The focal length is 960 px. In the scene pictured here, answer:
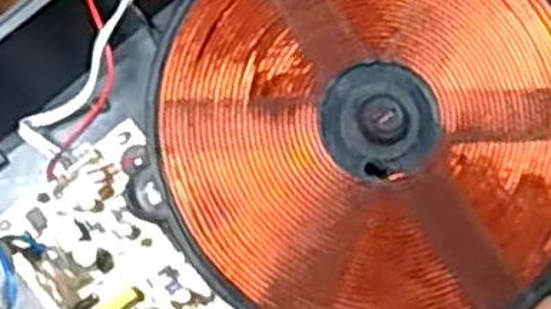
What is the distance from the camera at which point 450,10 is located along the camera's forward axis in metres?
0.344

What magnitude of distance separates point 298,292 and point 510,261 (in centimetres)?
7.3

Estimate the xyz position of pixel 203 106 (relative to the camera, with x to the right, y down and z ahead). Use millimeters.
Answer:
(-25, -17, 330)

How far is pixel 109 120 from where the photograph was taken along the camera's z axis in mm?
389

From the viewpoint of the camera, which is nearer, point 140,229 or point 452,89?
point 452,89

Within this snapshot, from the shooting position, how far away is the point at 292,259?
328 millimetres

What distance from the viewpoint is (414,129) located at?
1.101 feet

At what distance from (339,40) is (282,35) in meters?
0.020

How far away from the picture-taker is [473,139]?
33.7 centimetres

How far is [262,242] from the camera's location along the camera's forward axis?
1.079 feet

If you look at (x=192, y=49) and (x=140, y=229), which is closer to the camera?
(x=192, y=49)

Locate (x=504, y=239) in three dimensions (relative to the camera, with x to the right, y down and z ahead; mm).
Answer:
(78, 29, 331)

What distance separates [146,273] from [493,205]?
135 millimetres

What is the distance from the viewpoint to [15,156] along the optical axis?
0.393 metres

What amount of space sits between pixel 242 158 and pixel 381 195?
0.050 metres

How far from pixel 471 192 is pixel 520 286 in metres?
0.036

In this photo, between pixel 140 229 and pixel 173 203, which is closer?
pixel 173 203

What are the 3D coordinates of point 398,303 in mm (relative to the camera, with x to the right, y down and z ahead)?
(41, 50, 325)

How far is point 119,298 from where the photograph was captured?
372 mm

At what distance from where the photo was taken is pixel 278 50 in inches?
13.21

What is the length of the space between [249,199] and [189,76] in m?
0.047
